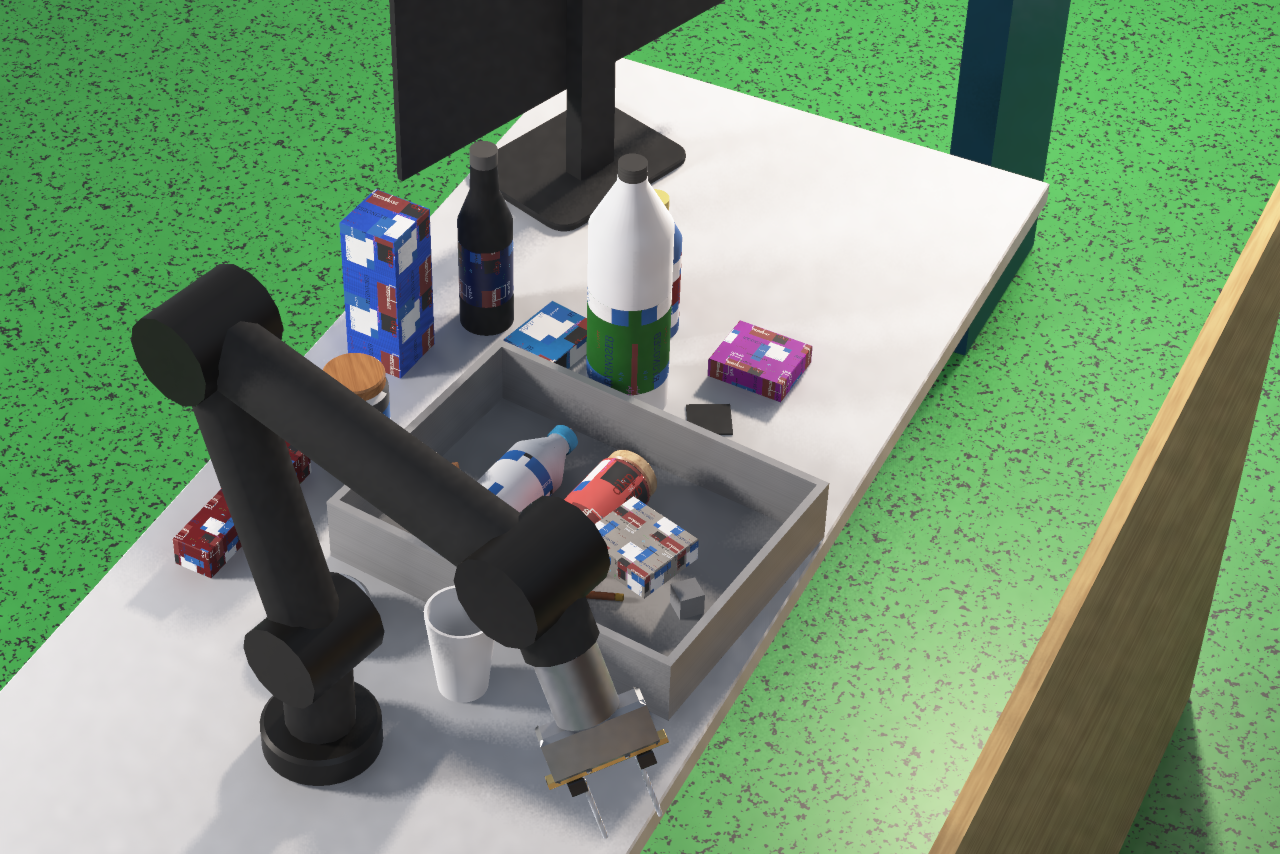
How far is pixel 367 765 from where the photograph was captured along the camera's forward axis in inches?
98.33

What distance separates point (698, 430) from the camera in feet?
9.032

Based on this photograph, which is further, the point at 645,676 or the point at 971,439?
the point at 971,439

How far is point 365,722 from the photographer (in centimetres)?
250.1

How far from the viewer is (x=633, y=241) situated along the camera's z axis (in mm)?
2713

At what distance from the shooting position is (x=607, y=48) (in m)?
3.083

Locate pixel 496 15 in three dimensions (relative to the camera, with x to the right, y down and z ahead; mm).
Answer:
(-157, -450, 2950)

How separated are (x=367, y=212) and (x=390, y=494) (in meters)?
0.715

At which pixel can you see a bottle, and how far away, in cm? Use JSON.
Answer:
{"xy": [630, 287], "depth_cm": 274.6}

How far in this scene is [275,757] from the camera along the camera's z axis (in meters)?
2.480

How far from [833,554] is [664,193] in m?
1.059

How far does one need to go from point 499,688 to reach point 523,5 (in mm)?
815

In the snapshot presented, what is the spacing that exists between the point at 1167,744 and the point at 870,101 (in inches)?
58.77

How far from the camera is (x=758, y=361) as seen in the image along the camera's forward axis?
2913 millimetres

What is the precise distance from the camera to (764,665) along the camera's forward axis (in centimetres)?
365.4

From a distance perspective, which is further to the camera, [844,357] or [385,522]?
[844,357]

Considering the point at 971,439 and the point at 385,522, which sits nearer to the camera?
the point at 385,522

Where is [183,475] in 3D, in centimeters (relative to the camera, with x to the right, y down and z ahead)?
(-66.1, 7.0, 390.8)
